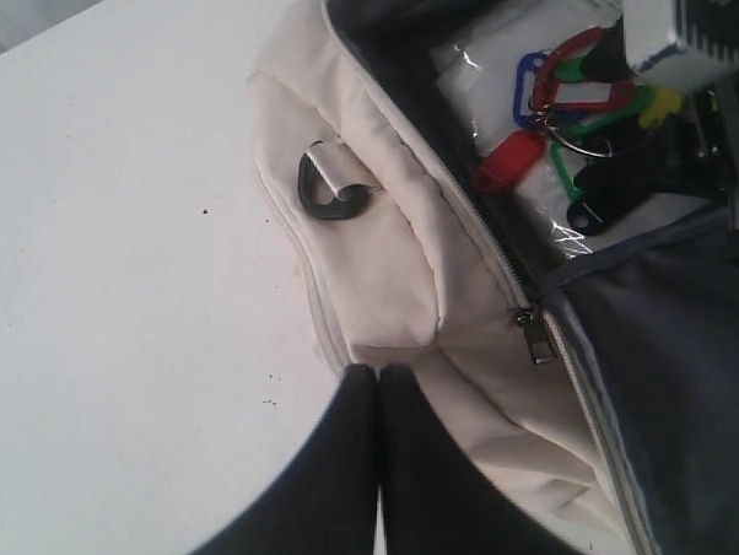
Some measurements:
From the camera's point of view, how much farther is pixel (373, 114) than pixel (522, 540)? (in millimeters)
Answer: about 214 millimetres
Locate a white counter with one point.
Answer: (125, 226)
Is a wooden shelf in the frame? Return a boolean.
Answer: false
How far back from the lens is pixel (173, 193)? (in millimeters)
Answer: about 484 millimetres
